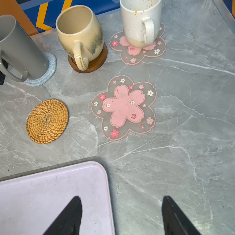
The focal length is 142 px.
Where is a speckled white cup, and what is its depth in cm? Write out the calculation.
Pixel: (139, 19)
Endpoints: (122, 23), (160, 23)
Span in the image = 160 − 122 = 38 px
Physical span ≈ 8.6 cm
Distance = focal length × physical span ÷ span in the image = 142 × 8.6 ÷ 38 = 32.1 cm
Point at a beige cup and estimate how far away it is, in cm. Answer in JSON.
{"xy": [80, 32], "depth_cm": 29.1}
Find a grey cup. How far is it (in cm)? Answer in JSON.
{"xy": [15, 45], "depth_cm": 30.4}
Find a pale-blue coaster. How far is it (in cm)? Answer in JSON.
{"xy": [52, 67], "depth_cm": 39.5}
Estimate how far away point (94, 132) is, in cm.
31.9
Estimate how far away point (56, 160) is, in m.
0.312
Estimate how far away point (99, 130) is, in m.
0.318
